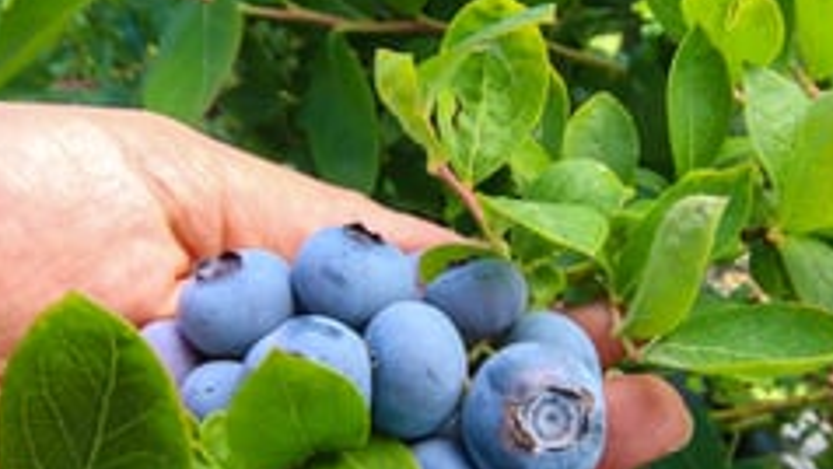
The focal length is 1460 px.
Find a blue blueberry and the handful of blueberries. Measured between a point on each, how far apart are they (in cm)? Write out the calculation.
Blue blueberry: pixel (533, 418), depth ≈ 19.3 cm
Handful of blueberries: pixel (414, 376), depth ≈ 19.3 cm
Offset in the image plane ≈ 1.7 cm
Depth offset = 19.3 − 19.3 = 0.0 cm
Straight-line distance = √(offset in the image plane² + depth offset²) = √(1.7² + 0.0²) = 1.7 cm
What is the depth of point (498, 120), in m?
0.198
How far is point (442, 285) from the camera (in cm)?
20.7
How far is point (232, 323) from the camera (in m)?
0.211
